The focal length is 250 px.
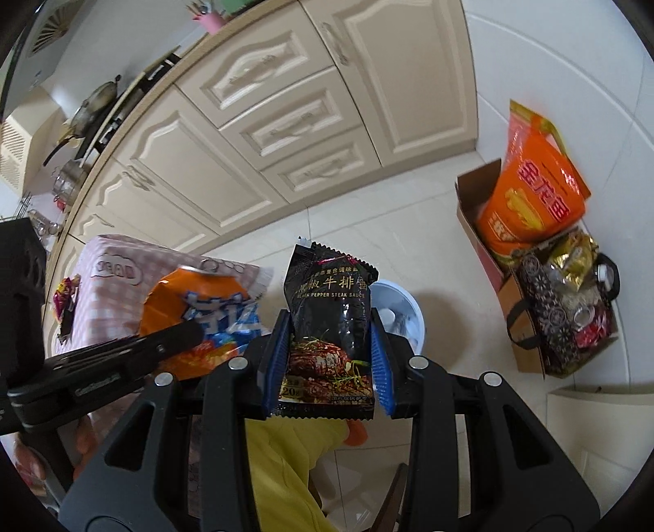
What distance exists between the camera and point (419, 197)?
88.1 cm

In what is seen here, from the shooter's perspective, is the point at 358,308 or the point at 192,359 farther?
the point at 192,359

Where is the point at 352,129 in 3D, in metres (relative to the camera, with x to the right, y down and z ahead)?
(0.076, -0.392, 0.743)

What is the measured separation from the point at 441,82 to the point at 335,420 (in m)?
0.995

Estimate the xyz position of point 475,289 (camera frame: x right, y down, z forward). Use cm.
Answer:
(44.7, 11.4, 67.3)

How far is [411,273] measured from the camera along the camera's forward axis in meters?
0.784

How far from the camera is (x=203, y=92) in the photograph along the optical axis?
0.544 metres

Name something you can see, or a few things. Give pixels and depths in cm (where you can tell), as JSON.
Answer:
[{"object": "patterned tote", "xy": [552, 319]}, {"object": "small wrapper", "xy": [66, 302]}, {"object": "orange can", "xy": [196, 310], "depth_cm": 15.4}, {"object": "black pepper steak sauce packet", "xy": [328, 323], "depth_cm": 10.5}]

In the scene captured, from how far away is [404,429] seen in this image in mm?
581

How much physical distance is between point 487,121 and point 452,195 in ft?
1.015

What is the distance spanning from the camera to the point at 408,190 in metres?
0.913

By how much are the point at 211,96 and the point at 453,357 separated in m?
1.022

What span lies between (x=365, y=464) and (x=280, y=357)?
31.09 inches

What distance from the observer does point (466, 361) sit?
59.9 cm

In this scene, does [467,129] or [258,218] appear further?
[258,218]

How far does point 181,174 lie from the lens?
0.788 metres

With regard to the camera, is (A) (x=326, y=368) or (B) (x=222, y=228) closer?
(A) (x=326, y=368)

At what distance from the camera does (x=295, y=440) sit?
1.061ft
